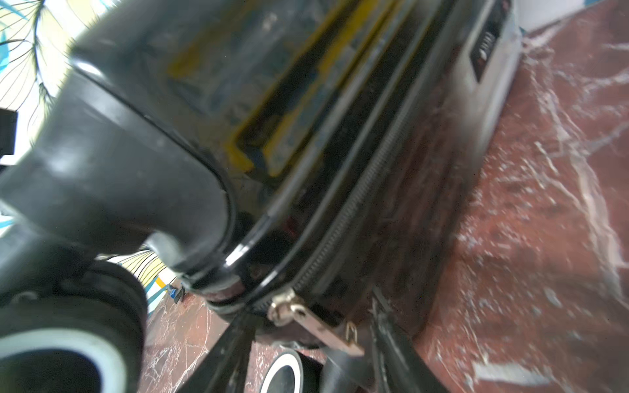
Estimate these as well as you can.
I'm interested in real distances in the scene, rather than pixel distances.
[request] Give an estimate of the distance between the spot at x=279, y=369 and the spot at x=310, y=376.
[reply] Estimated: 0.037 m.
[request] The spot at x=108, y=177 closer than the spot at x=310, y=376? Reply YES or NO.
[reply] YES
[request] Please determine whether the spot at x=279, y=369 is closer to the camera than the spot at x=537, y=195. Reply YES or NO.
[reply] NO
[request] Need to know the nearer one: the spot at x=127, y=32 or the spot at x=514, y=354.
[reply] The spot at x=127, y=32, it seems.
